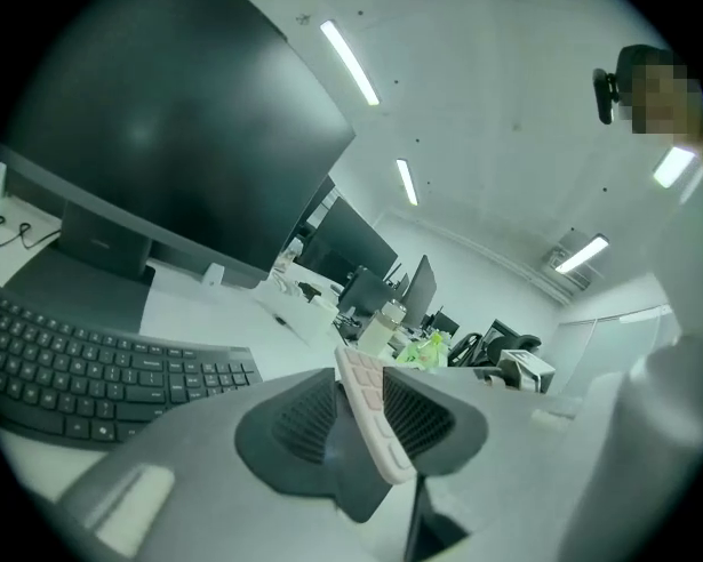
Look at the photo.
Where along the depth axis is pixel [437, 200], counting from the camera?
3.18 m
Tell me the distance between pixel [437, 200] and pixel [464, 232].
0.89 m
I want to know how far pixel [322, 249] is from the camera.
0.78 m
What distance is pixel [497, 240] from the camera at?
2.85 m
Where along the depth axis is pixel [464, 232], counting from the camera?
3.19 m
Guess how far pixel [390, 153] is from the lens.
2.78 m
distance camera pixel [445, 292]
3.01 m
What is the distance between the camera and pixel [405, 251]?
3.51 m
